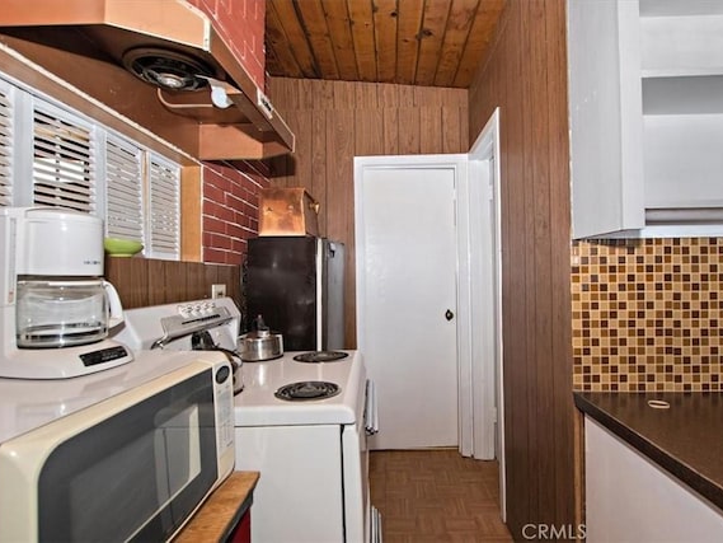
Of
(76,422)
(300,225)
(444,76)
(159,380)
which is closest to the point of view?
(76,422)

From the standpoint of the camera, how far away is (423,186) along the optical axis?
307cm

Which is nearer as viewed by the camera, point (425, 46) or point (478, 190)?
point (425, 46)

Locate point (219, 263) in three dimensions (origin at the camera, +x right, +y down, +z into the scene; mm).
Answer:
(-720, -38, 2165)

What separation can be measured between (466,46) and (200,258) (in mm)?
1882

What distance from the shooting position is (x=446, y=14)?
2.09 m

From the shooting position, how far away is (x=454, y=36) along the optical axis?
90.4 inches

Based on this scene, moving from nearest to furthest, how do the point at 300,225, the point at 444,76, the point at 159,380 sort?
1. the point at 159,380
2. the point at 300,225
3. the point at 444,76

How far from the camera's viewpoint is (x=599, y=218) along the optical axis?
1.12m

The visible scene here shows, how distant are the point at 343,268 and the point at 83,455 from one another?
2452 mm

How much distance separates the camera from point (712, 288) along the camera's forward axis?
4.13ft

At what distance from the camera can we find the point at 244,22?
173cm

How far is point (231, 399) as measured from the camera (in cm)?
104

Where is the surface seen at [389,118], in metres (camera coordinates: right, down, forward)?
(0.20, -1.10, 3.04)

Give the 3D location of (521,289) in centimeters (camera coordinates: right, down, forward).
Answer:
(71, 8, 185)

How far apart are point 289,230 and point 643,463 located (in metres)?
1.91

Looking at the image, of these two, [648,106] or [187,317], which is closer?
[648,106]

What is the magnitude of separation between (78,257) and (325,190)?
2.26 meters

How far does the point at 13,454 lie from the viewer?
1.58 feet

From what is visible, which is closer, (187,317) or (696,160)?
(696,160)

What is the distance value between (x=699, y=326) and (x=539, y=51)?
1.11 metres

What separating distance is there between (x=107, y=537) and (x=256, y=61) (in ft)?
6.17

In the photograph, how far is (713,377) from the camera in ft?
4.10
